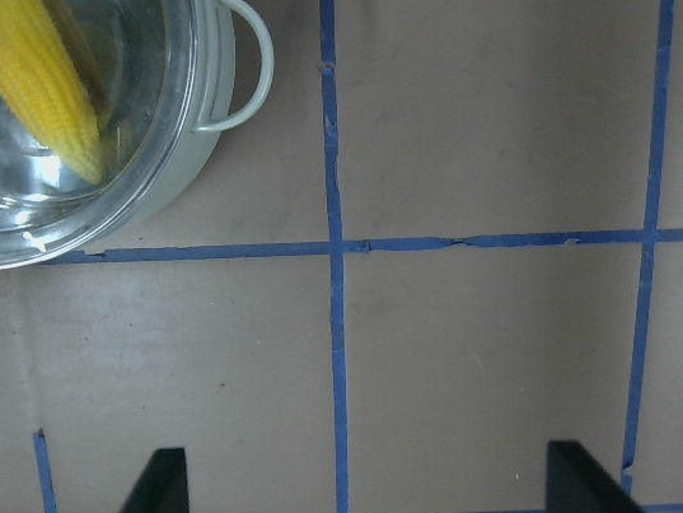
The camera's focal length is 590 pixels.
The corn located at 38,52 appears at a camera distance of 31.9 cm.
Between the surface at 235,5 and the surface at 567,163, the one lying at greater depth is the surface at 567,163.
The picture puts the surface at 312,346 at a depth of 46.3 cm.
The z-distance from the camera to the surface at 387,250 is 44.6 cm.
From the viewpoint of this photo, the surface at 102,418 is 47.2 cm away.
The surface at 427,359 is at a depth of 46.9 cm.
